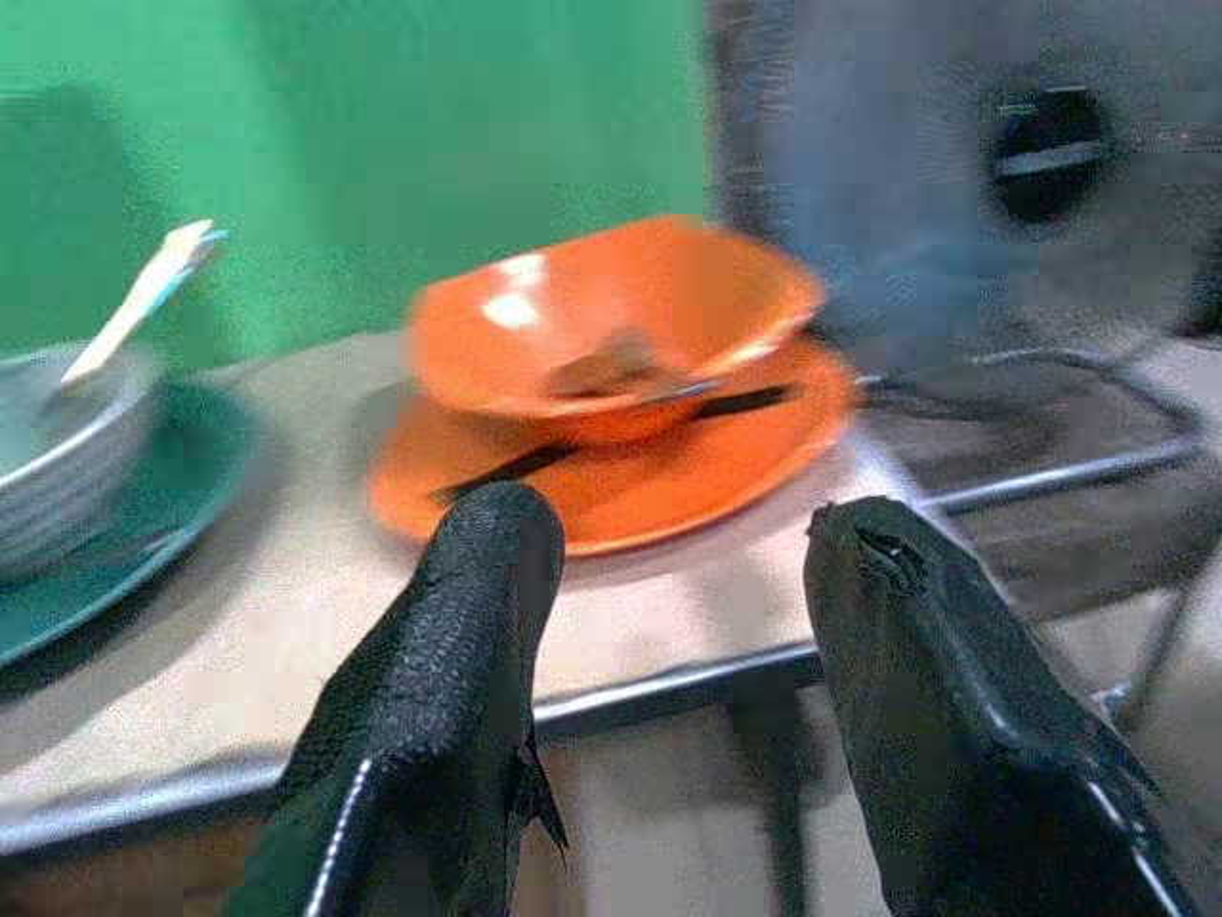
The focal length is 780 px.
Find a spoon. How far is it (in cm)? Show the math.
Position in the image: (188, 243)
Edges: (60, 380), (211, 221)
Apparent span = √((211 - 60)² + (380 - 221)²) = 219 px
True span ≈ 11.4 cm
Distance = focal length · true span / apparent span = 780 · 11.4 / 219 = 40.6 cm
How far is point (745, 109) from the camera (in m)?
0.607
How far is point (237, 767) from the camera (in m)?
0.257
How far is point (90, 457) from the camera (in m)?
0.323
